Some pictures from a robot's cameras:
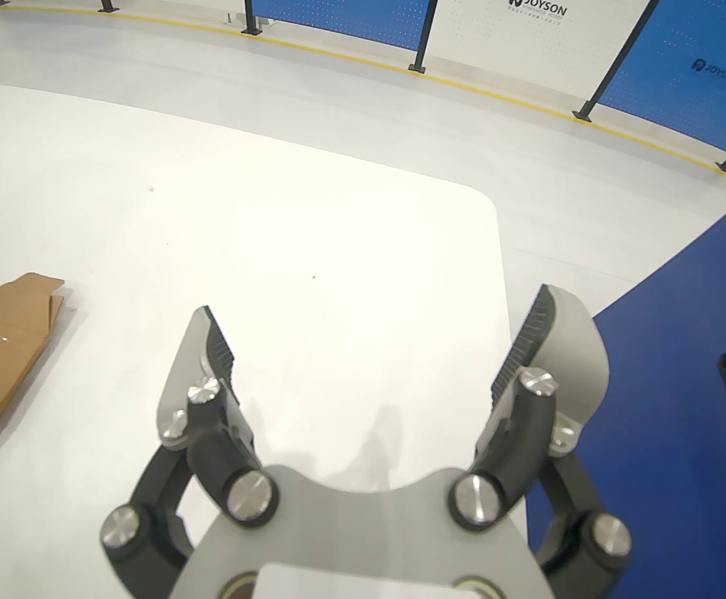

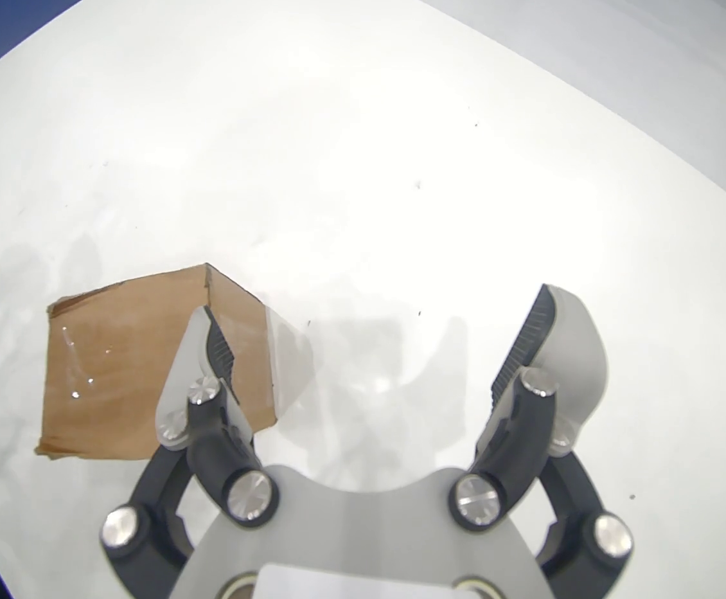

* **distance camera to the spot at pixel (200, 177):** 0.257 metres
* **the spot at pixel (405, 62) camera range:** 0.290 metres
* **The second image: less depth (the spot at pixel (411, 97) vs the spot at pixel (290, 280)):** the spot at pixel (290, 280)
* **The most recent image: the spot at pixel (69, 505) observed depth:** 0.189 metres
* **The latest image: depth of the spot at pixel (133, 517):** 0.065 metres
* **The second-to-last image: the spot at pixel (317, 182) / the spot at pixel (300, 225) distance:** 0.099 metres
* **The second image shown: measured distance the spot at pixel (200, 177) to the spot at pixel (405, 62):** 0.225 metres
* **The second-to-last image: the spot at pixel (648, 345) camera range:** 0.288 metres
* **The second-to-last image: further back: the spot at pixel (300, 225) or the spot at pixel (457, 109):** the spot at pixel (457, 109)
